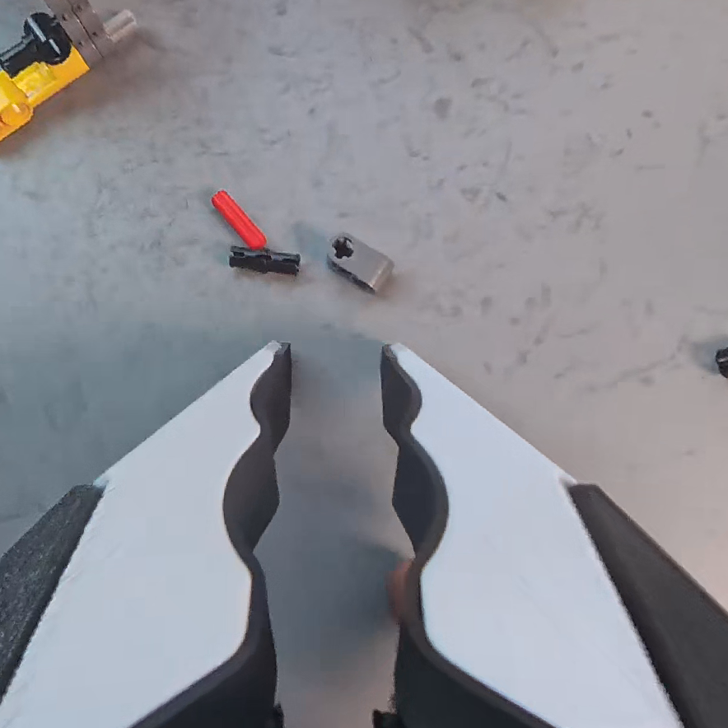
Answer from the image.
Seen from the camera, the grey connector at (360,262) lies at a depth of 0.15m.
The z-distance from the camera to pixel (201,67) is 0.17m.
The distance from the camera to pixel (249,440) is 0.10m.
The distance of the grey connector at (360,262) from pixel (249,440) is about 0.06m.
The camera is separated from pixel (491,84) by 0.17m.
